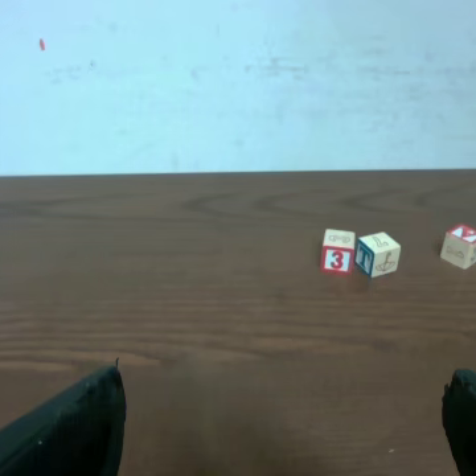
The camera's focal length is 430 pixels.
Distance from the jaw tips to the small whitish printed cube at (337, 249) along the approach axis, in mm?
It's 284 mm.
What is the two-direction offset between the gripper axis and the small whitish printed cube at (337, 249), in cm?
Move 4.8 cm to the right and 11.2 cm down.
